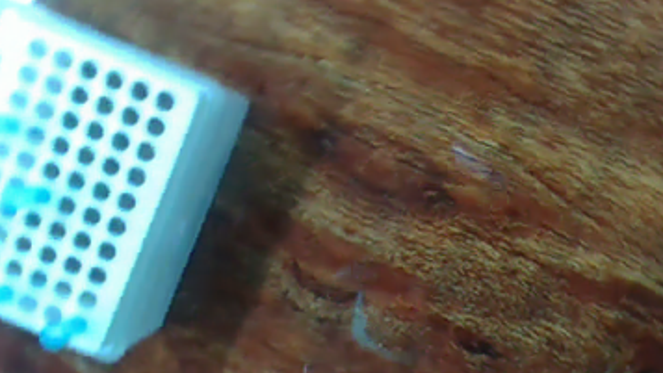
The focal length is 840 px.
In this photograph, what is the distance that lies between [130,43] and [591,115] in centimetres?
21.1

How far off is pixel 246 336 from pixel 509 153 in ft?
0.486

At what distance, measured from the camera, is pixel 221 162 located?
15.13 inches

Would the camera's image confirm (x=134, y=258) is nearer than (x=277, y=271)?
Yes

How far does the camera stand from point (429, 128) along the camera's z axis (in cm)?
37.6

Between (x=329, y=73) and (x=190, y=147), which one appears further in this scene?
(x=329, y=73)

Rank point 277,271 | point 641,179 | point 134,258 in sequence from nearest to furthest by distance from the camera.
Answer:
1. point 134,258
2. point 641,179
3. point 277,271

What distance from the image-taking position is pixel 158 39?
394 millimetres

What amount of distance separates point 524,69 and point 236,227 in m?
0.149

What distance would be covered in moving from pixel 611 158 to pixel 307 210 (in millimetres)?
139

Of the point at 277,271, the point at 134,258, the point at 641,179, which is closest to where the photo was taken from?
the point at 134,258

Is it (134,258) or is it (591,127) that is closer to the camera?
(134,258)

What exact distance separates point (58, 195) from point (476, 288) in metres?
0.180

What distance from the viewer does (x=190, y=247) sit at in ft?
1.286

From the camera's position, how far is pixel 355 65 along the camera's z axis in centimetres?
38.0

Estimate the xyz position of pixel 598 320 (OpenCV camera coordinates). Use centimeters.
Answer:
(12.0, 6.0, 36.7)

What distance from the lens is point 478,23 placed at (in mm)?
370

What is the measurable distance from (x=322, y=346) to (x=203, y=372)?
0.188ft

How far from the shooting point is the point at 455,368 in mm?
379

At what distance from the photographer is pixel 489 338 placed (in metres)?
0.375

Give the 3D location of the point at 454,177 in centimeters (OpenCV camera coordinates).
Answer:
(5.5, -0.4, 37.5)

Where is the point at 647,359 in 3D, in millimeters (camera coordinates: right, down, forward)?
(142, 78, 364)

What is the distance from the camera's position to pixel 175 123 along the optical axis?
33.3cm
